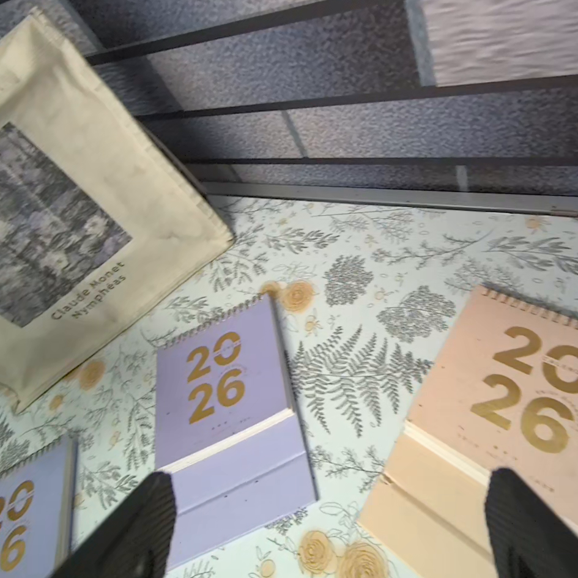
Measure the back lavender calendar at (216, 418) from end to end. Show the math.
Actual size ≈ 20.5 cm
Edge pixels: (197, 330), (243, 534)
Size in pixels = √((243 - 197)² + (534 - 330)²) = 209 px
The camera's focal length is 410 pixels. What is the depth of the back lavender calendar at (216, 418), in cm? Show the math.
Distance from the camera = focal length × actual size / size in pixels = 410 × 20.5 / 209 = 40.2 cm
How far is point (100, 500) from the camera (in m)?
0.427
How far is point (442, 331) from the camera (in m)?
0.383
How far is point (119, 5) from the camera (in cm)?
47.3
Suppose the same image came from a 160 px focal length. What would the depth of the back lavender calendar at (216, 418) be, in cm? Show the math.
Distance from the camera = focal length × actual size / size in pixels = 160 × 20.5 / 209 = 15.7 cm
